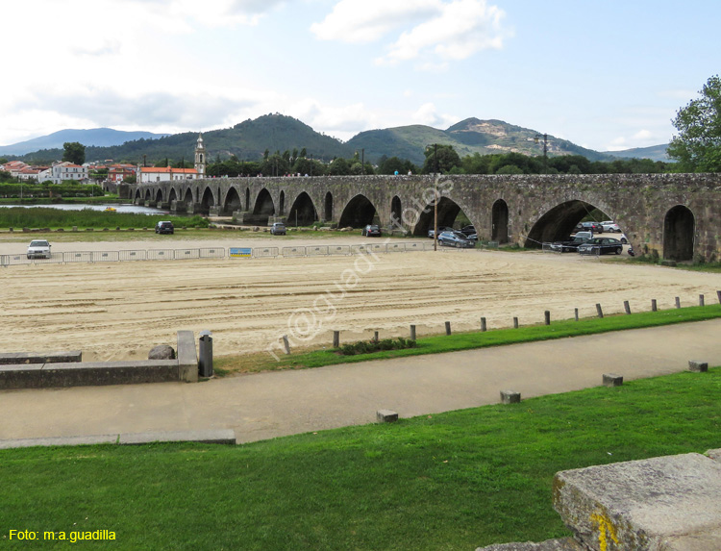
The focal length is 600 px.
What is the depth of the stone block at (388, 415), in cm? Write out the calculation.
Edge pixels: (376, 416), (398, 415)
Actual size ~ 35.4 cm
Apparent size = sqrt((398 - 376)**2 + (416 - 415)**2) = 22 px
Depth = focal length * actual size / apparent size = 600 * 35.4 / 22 = 965.5 cm
